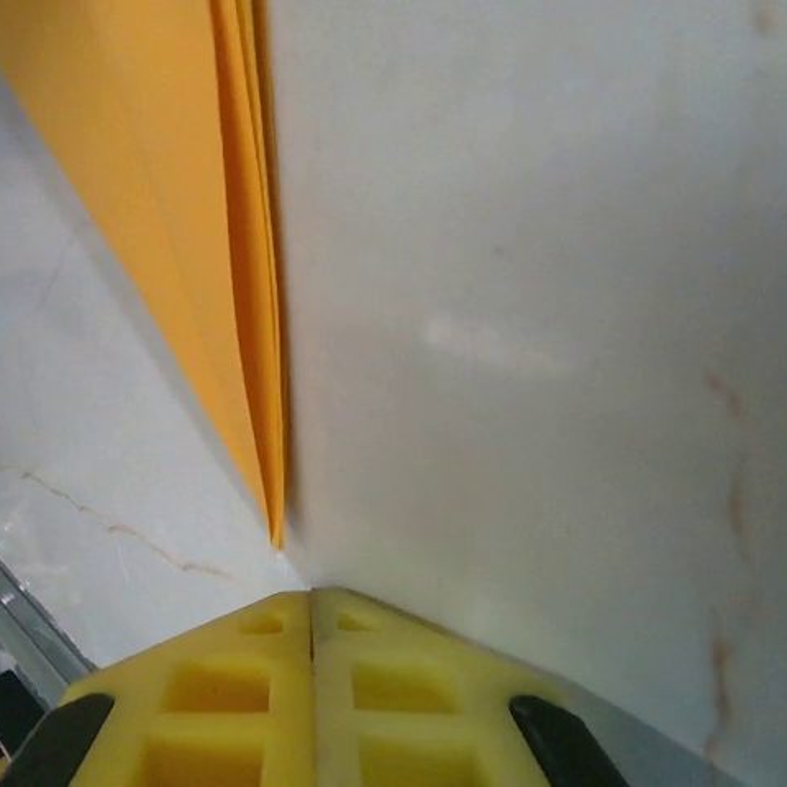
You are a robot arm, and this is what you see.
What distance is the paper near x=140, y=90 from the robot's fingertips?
Around 3.0 inches, I'd say.
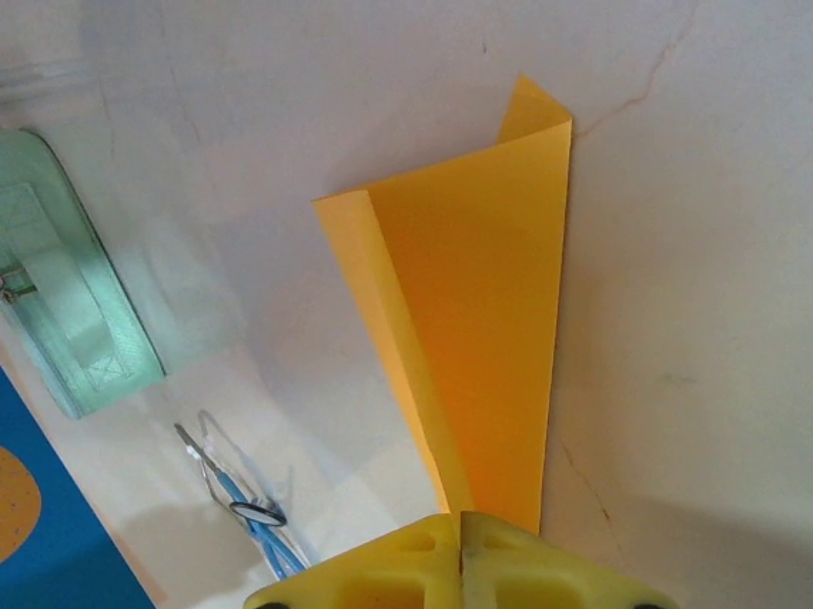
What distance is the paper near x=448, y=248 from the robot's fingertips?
Around 2.1 inches, I'd say.
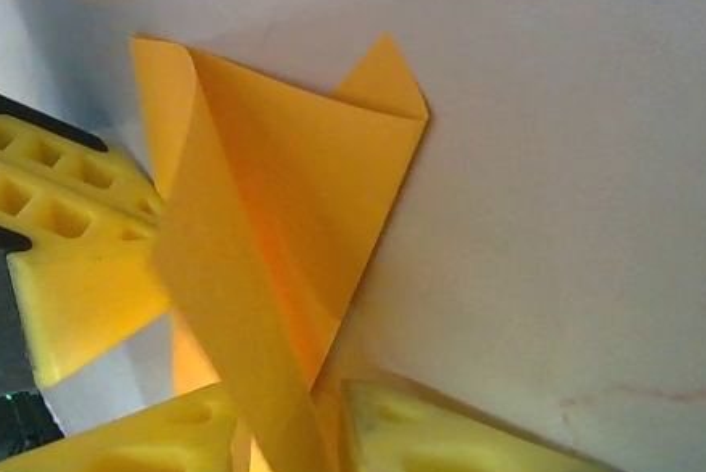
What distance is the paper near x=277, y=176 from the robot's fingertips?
Around 1.4 inches, I'd say.
